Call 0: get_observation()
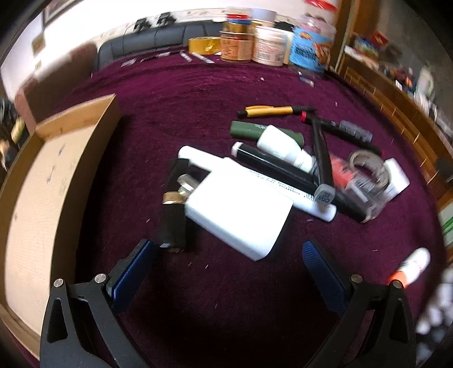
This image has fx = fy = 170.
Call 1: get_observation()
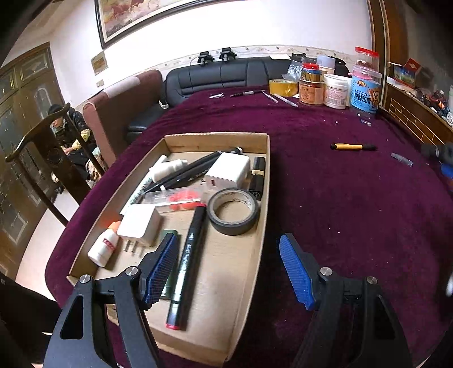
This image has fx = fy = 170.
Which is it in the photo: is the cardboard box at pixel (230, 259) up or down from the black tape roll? down
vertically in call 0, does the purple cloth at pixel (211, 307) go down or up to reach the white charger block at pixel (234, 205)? up
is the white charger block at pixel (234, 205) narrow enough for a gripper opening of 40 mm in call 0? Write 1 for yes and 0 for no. 0
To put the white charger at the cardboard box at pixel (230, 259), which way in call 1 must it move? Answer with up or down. down
